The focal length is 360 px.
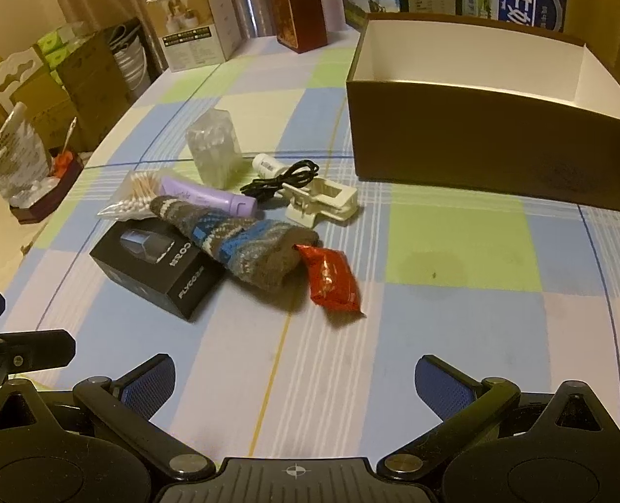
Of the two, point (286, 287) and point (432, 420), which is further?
point (286, 287)

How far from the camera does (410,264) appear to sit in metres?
0.320

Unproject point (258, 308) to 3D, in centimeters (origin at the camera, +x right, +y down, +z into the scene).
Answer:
(-4.4, 4.9, 31.4)

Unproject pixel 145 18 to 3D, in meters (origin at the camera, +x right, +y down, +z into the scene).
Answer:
(-0.744, -1.102, 1.338)

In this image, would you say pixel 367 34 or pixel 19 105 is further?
pixel 19 105

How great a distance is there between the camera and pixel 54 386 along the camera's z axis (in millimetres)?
285

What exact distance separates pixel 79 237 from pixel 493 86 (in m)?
0.638

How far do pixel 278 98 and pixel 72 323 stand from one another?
433mm

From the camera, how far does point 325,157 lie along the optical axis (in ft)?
1.421

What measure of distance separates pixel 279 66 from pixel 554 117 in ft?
1.640

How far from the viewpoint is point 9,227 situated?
37.84 inches

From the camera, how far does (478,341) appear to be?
0.264 meters

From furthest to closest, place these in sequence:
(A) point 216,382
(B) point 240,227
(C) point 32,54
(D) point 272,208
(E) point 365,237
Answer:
(C) point 32,54, (D) point 272,208, (E) point 365,237, (B) point 240,227, (A) point 216,382

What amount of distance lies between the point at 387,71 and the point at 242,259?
1.339ft

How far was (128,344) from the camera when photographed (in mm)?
307

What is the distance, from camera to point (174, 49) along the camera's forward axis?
0.649 metres

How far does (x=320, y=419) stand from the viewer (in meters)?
0.246

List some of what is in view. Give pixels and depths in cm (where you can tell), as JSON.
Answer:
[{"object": "black cable", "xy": [281, 178]}, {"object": "open brown box", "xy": [492, 136], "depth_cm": 30.9}, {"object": "white clip", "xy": [323, 207], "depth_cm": 36.0}, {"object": "clear plastic case", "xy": [215, 146]}, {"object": "red wrapper", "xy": [330, 278], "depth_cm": 28.2}]
